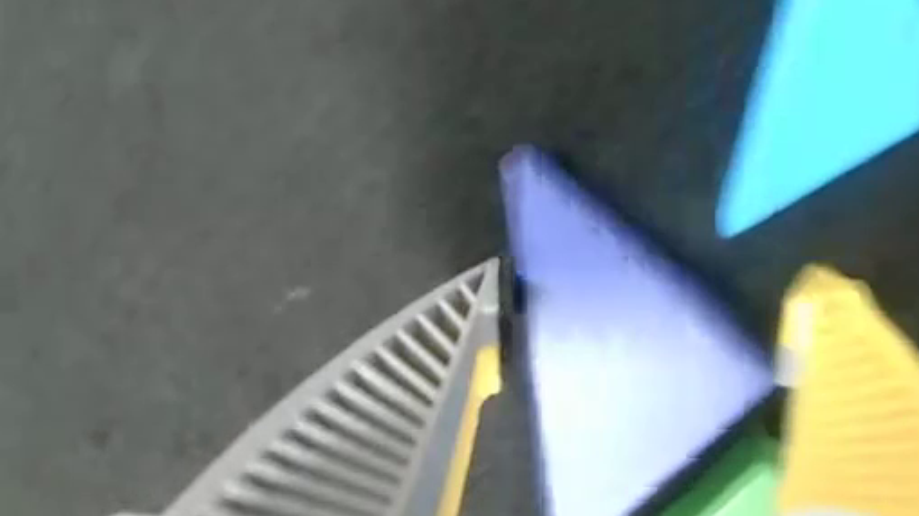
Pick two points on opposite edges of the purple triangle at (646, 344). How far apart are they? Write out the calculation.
Physical size ≈ 3.4 cm
Opposite edges: (526, 361), (739, 332)
Apparent size = √((739 - 526)² + (361 - 332)²) = 215 px
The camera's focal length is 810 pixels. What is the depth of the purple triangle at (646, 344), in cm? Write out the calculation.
Distance = focal length · physical size / apparent size = 810 · 3.4 / 215 = 12.8 cm
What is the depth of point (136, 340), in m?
0.139
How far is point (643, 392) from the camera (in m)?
0.128
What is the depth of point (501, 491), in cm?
14.4
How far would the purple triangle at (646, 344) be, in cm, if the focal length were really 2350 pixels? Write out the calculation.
Distance = focal length · physical size / apparent size = 2350 · 3.4 / 215 = 37.2 cm
